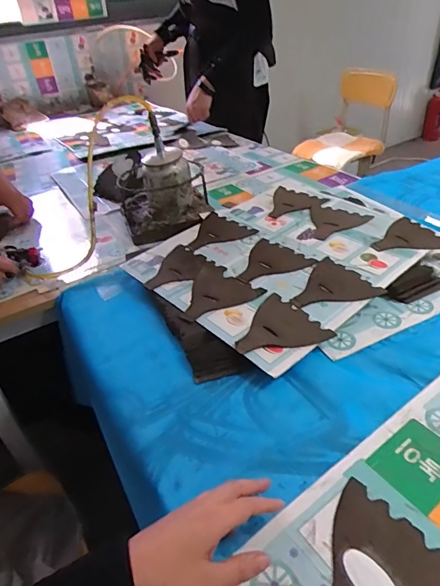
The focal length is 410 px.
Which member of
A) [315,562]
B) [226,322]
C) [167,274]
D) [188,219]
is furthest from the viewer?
[188,219]

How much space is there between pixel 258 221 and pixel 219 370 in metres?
0.381

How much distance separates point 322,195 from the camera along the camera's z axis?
0.904m

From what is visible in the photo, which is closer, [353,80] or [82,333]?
[82,333]

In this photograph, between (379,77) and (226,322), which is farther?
(379,77)

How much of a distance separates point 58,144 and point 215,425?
1.421 metres

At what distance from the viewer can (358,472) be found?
42.1 cm

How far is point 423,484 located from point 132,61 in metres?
2.198

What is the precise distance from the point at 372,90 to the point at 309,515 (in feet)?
7.170

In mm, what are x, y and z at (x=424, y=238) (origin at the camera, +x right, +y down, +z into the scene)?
(364, -97, 729)

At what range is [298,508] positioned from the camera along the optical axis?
0.398 meters

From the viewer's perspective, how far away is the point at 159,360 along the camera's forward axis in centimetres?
57.8

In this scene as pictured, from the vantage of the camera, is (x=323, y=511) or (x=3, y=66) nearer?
(x=323, y=511)

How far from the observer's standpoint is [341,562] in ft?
1.173

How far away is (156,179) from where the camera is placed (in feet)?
2.738

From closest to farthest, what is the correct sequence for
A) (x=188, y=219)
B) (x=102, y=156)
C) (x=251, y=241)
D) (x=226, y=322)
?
(x=226, y=322) → (x=251, y=241) → (x=188, y=219) → (x=102, y=156)

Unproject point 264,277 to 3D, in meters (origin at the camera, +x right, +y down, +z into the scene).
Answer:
(0.075, -0.026, 0.683)

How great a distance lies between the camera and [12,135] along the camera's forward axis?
5.931 ft

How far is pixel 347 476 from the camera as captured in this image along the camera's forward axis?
1.376ft

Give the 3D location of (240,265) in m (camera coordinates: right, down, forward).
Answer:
(0.036, -0.049, 0.716)

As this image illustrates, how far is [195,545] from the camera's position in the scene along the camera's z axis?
31.6cm

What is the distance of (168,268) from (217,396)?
0.895ft

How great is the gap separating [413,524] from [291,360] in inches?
8.74
